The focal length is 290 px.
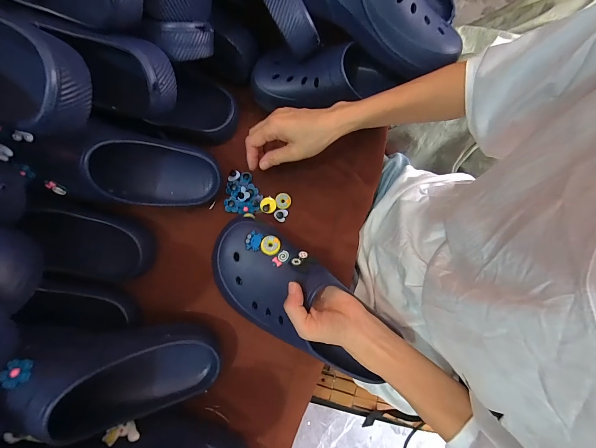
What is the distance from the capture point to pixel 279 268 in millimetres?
357

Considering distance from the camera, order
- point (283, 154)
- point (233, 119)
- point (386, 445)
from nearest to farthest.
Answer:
point (283, 154), point (233, 119), point (386, 445)

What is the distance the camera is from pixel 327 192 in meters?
0.461

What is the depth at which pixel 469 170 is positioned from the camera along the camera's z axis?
0.796m

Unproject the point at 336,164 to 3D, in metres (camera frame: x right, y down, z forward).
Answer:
(0.060, -0.093, 0.460)

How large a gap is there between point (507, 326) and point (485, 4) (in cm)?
161.8

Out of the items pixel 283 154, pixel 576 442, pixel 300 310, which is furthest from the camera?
pixel 283 154

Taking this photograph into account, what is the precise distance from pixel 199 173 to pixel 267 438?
37.5 centimetres

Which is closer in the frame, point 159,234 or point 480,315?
point 480,315

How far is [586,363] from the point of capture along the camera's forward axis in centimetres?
17.1

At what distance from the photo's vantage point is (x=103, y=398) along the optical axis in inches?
12.68

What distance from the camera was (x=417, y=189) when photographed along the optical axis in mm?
510

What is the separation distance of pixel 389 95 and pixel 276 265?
0.843 ft

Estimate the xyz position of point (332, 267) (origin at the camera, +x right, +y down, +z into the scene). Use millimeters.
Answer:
(50, 64, 432)

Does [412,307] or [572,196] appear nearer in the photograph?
[572,196]

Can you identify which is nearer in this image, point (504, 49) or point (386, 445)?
point (504, 49)

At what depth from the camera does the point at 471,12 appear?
128.0 centimetres

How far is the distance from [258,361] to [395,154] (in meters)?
0.443

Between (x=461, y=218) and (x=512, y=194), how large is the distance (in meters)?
0.071

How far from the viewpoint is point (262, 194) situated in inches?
17.80

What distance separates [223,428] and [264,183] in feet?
1.132

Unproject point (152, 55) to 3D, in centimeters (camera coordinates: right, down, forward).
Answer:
(-16.3, -18.8, 32.6)

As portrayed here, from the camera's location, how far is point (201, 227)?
0.450 metres
